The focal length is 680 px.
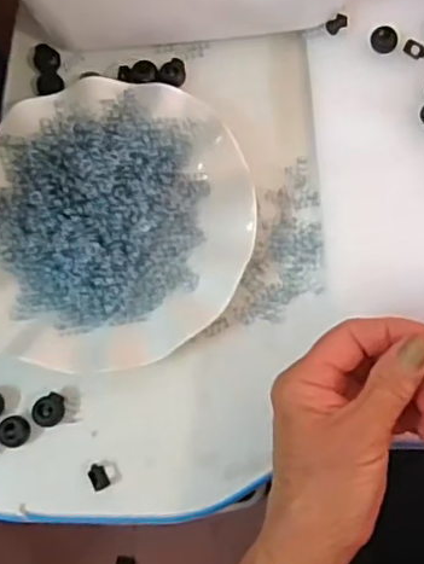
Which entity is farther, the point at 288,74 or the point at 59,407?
the point at 288,74

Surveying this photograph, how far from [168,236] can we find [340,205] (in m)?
0.109

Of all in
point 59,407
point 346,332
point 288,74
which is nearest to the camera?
point 346,332

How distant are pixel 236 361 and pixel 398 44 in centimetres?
23.6

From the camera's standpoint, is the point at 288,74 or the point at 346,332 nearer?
the point at 346,332

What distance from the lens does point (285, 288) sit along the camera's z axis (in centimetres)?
42.0

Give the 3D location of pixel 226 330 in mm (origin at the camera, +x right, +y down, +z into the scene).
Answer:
(10, 29, 417)

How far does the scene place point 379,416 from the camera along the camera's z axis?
0.327m

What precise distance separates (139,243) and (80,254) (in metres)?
0.035

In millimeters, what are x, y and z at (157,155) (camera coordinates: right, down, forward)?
(-33, -79, 428)

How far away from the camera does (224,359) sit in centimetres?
41.2

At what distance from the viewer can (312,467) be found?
0.321m

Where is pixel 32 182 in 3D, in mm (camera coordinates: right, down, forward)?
(-108, -61, 428)

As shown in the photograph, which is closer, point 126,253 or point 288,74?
point 126,253

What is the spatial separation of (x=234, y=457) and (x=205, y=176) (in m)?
0.171

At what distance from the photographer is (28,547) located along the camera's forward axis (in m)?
1.034

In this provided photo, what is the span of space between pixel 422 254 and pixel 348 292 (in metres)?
0.051

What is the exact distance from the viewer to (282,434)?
34.3 cm

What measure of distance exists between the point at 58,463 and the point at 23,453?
21 mm

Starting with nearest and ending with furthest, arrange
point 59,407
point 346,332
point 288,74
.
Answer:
point 346,332, point 59,407, point 288,74

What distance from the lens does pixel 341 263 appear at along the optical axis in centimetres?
41.7

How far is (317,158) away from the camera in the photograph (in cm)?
43.6

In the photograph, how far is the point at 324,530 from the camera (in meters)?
0.320
